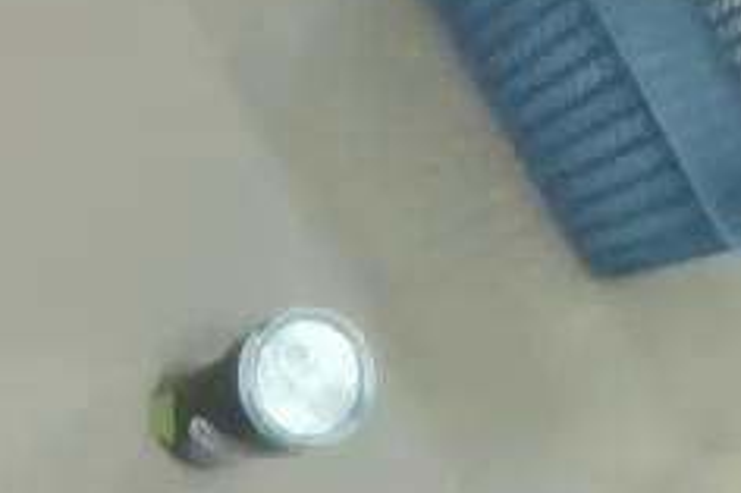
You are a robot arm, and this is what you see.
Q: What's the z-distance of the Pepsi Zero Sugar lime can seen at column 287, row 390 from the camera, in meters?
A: approximately 0.43 m
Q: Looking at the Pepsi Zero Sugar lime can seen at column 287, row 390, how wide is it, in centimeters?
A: approximately 5 cm
